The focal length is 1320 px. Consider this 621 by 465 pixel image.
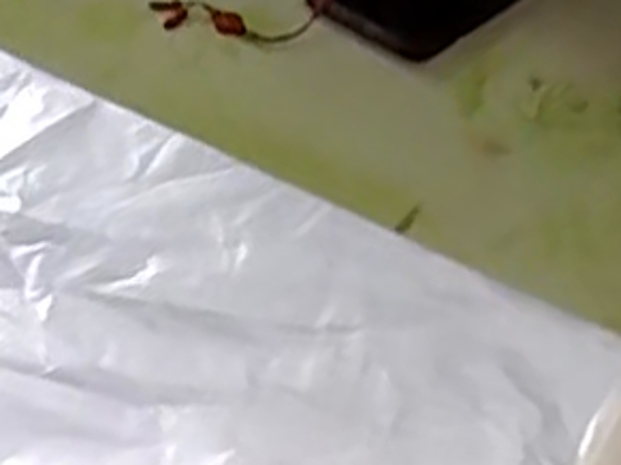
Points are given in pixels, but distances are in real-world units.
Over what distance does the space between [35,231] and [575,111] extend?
25.2cm

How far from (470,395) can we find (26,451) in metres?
0.154

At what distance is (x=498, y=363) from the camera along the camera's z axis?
1.569 ft

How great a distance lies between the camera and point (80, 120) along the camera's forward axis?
0.571 m

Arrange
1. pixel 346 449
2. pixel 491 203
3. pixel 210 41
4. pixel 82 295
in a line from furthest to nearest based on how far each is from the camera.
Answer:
pixel 210 41 → pixel 491 203 → pixel 82 295 → pixel 346 449

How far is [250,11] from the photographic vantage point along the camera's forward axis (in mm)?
641

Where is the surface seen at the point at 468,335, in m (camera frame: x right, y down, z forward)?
(0.057, 0.037, 0.486)

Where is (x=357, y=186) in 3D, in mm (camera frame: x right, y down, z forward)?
(20, -19, 557)

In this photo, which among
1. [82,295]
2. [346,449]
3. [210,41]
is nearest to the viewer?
[346,449]

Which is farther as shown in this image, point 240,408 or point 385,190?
point 385,190

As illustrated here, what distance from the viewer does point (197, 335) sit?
0.488m

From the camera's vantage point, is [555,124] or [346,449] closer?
[346,449]

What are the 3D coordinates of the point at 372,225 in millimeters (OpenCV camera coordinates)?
(25, -3, 529)

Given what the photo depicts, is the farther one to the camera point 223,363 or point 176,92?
point 176,92

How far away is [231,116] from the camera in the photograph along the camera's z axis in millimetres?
593

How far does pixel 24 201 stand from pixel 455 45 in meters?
0.230

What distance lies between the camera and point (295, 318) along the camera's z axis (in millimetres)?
493

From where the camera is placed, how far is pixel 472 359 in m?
0.479

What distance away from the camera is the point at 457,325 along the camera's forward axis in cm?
49.0

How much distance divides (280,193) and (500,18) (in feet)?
0.615

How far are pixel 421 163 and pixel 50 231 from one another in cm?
16.3

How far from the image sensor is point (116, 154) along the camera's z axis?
1.824 ft
